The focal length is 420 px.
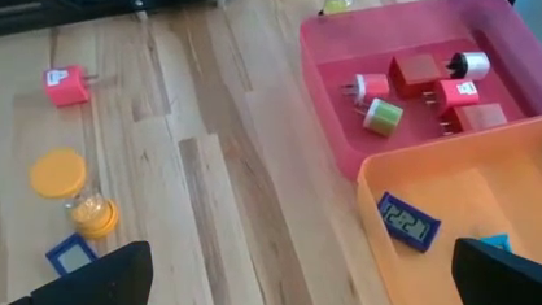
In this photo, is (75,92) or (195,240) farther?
(75,92)

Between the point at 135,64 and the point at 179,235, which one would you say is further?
the point at 135,64

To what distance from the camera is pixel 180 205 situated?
42.9cm

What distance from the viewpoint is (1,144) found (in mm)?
462

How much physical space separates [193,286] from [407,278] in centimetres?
20.3

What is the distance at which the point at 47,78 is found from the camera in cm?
46.9

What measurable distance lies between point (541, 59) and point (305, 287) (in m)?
0.366

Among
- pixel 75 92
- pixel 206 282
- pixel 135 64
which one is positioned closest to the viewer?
pixel 206 282

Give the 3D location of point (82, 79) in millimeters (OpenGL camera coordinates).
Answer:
(-218, 83, -490)

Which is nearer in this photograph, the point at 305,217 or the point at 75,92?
the point at 305,217

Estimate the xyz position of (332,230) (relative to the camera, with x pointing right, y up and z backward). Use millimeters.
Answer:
(62, -79, -419)

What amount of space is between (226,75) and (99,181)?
19.5 centimetres

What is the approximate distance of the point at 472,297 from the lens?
0.317ft

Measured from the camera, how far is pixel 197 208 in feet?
1.402

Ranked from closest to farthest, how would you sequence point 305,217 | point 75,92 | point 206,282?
point 206,282 → point 305,217 → point 75,92

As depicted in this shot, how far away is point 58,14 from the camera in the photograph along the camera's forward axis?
55.4 cm

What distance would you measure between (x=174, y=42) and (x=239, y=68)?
3.74 inches

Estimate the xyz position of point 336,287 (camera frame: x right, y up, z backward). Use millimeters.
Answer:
(62, -127, -388)

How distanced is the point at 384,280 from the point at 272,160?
0.170 m

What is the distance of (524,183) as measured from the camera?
45.0 centimetres

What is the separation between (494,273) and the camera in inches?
3.50

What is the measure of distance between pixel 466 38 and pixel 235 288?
0.440 m

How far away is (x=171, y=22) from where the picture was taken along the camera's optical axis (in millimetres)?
569
